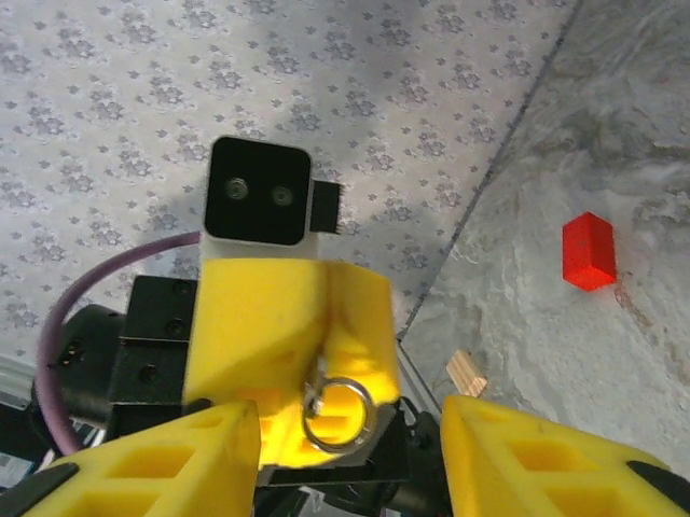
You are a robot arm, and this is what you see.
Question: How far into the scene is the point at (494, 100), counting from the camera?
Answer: around 66.8 cm

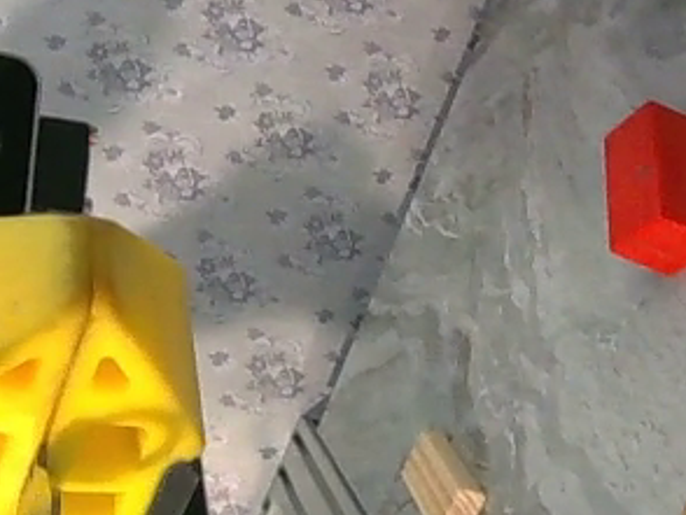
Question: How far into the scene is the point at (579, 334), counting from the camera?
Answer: around 41.6 cm

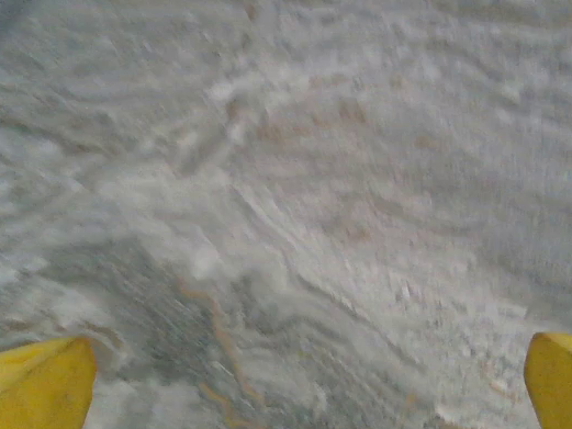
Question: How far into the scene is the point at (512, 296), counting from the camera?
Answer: around 16.4 cm

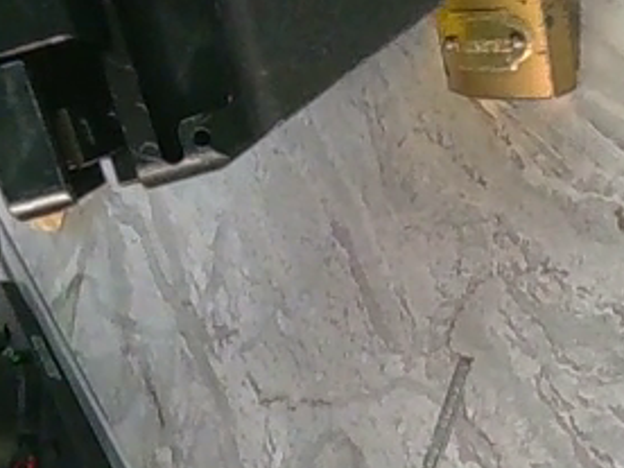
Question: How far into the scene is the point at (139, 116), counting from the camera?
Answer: around 14.1 cm

